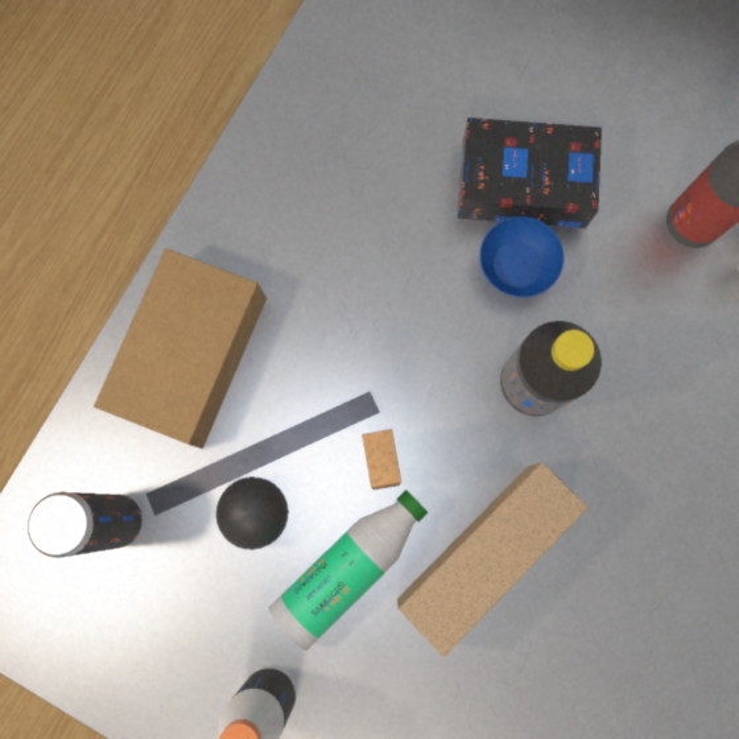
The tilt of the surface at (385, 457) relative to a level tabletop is 0 deg.
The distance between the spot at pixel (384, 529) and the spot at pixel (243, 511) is 13 cm.
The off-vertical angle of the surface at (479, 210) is 0 deg.
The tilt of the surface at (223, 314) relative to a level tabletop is 0 deg.
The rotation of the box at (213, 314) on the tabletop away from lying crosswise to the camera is 69 deg.
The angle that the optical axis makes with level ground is 80 deg.
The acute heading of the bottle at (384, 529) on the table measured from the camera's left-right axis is 44 deg.
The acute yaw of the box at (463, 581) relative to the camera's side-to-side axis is 44 deg.
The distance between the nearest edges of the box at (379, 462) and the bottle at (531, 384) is 12 cm.
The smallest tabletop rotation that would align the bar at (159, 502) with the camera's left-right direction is 25 deg.
